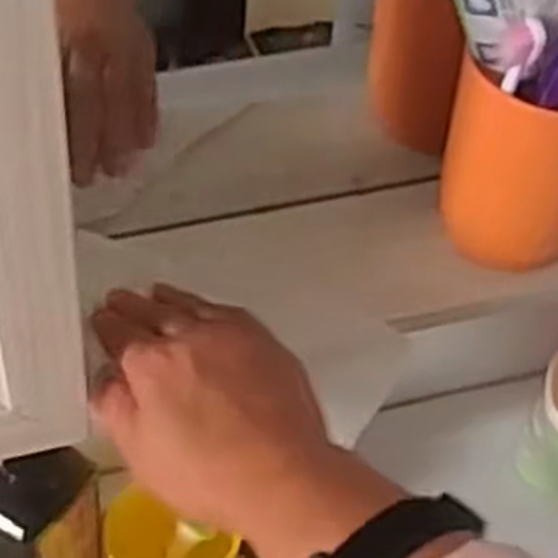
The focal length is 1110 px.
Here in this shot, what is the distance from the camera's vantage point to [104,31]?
24.87 inches

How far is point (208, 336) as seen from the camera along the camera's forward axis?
18.39 inches

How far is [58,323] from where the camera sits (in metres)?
0.435

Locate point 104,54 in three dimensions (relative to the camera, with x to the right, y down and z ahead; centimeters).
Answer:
(-9.8, -12.5, 62.0)

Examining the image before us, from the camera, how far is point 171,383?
1.456 feet

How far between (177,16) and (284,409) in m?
2.043

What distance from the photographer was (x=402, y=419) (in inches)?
30.61

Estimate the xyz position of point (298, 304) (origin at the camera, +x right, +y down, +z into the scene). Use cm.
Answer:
(1.0, 1.3, 55.8)

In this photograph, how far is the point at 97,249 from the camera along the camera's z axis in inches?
21.85

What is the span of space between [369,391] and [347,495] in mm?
133

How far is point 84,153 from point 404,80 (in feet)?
0.579

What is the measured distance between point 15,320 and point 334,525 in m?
0.146

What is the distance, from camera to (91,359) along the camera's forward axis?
1.598 feet

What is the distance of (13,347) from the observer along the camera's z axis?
1.439ft

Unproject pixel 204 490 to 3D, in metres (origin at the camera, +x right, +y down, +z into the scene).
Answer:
(-0.029, 0.083, 0.428)

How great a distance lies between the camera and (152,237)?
1.868 ft
